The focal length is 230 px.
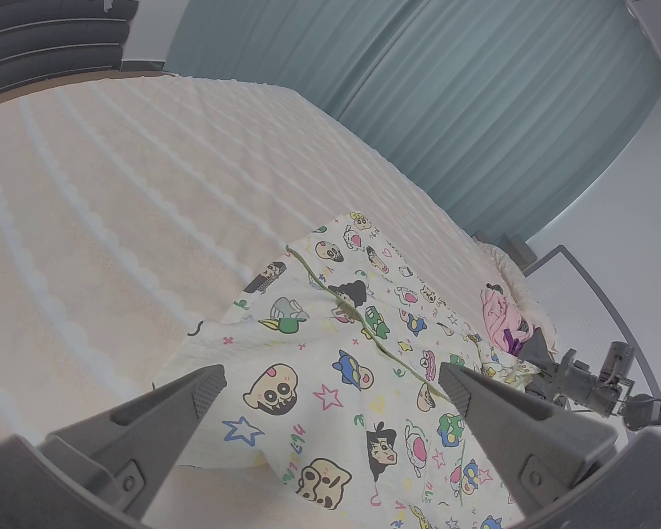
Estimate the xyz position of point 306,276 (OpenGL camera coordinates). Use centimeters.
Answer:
(-3.0, -1.5, -28.1)

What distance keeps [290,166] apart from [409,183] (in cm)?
85.0

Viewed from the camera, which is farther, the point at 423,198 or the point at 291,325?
the point at 423,198

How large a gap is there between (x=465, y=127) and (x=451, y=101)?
182 mm

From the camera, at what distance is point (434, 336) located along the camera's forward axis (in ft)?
1.129

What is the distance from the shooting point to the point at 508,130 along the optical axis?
1092 millimetres

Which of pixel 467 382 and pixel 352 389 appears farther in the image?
pixel 352 389

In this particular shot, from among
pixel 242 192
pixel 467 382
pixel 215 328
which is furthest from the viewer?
pixel 242 192

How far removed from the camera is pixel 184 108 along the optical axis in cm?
35.4

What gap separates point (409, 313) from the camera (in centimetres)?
33.7

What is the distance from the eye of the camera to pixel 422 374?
0.276 metres

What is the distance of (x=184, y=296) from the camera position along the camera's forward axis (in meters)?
0.178

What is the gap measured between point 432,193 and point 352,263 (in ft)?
4.645

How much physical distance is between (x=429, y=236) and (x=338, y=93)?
1.153 metres

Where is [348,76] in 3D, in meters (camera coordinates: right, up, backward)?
(0.114, 1.158, -1.154)

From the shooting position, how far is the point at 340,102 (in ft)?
4.139

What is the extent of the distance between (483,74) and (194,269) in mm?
1724

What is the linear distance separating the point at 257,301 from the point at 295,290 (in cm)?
4.9

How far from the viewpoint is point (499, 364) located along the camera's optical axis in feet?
1.351

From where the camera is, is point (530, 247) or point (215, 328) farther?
point (530, 247)

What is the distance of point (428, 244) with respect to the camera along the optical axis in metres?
0.651

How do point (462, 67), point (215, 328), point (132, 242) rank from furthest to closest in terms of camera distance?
point (462, 67) > point (132, 242) > point (215, 328)

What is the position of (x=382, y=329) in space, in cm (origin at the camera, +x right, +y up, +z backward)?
(6.9, -8.7, -29.5)
